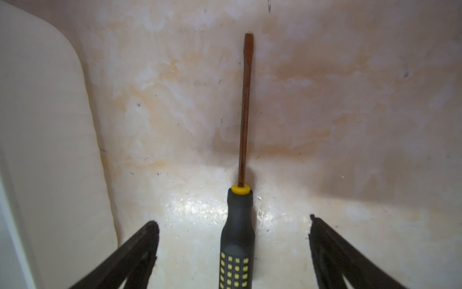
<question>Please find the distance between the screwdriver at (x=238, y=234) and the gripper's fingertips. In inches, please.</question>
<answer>0.7 in</answer>
